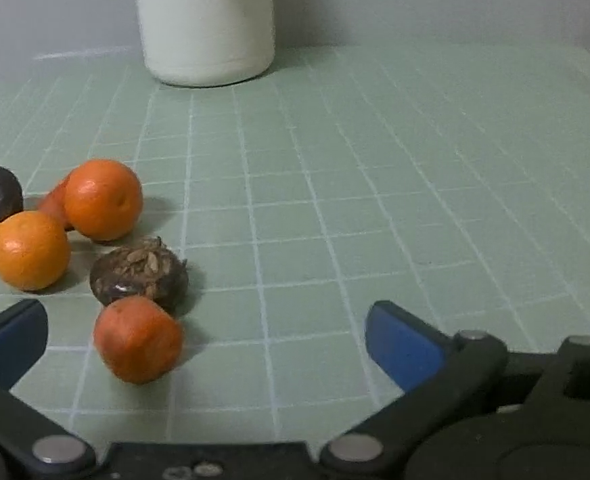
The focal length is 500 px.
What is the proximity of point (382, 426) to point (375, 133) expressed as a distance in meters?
0.316

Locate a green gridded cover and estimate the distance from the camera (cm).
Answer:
(425, 200), 29.1 cm

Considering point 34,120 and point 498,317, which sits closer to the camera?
point 498,317

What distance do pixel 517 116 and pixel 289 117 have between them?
19.6 cm

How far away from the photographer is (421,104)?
16.08 inches

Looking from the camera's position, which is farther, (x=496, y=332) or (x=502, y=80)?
(x=502, y=80)

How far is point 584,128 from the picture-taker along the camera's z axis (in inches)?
14.62

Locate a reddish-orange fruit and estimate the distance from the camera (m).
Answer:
(139, 338), 0.172 m

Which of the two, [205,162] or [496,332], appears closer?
[496,332]

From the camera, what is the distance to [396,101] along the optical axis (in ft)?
1.347

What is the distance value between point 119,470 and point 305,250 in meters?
0.204

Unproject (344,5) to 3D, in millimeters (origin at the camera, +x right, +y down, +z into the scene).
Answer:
(65, -266, 535)

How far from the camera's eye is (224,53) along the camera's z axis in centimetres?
42.5

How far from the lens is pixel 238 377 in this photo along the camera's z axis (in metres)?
0.191

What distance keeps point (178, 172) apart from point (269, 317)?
0.143 m

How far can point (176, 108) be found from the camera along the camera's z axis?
405mm

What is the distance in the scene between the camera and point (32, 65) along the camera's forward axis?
525mm

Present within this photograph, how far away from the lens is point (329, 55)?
514 millimetres

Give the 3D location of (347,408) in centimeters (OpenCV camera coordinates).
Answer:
(2.1, 6.2, 17.8)
